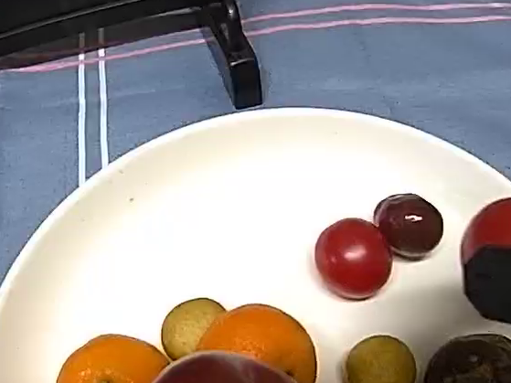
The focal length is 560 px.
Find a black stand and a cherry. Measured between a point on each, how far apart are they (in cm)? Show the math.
Black stand: at (234, 53), depth ≈ 30.0 cm
Cherry: at (408, 224), depth ≈ 22.4 cm
Offset in the image plane ≈ 12.4 cm
Depth offset = 30.0 - 22.4 = 7.6 cm
Distance = √(offset in the image plane² + depth offset²) = √(12.4² + 7.6²) = 14.5 cm
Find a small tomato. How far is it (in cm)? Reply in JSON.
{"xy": [353, 256], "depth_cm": 22.0}
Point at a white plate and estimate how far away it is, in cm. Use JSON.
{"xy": [225, 199], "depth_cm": 25.5}
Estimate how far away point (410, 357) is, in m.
0.200
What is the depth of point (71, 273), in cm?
23.3
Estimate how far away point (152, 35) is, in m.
0.348
